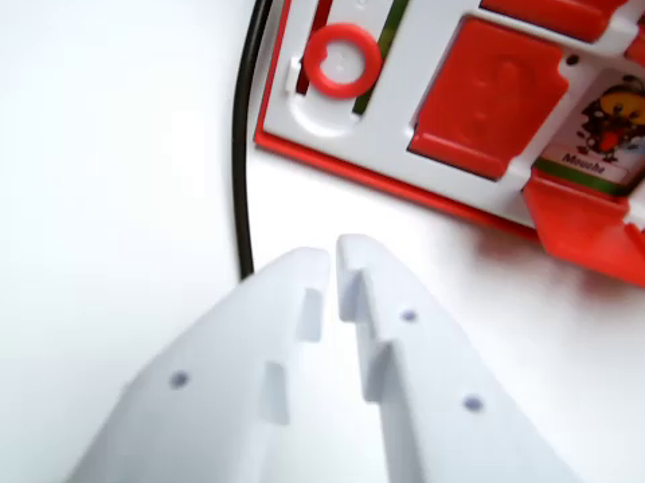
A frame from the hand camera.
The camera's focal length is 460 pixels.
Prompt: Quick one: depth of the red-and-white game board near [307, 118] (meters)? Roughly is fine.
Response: It's roughly 0.13 meters from the lens.

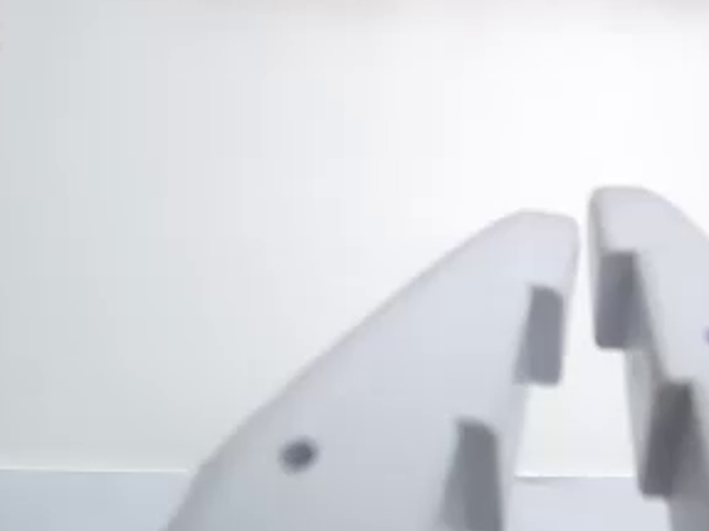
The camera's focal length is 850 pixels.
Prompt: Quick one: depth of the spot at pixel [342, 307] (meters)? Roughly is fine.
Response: It's roughly 0.21 meters from the lens.

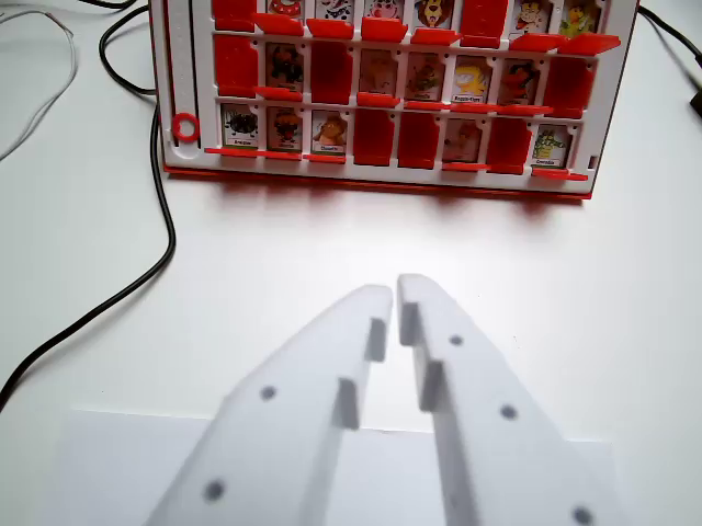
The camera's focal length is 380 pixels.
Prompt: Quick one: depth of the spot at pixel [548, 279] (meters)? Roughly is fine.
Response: It's roughly 0.25 meters from the lens.

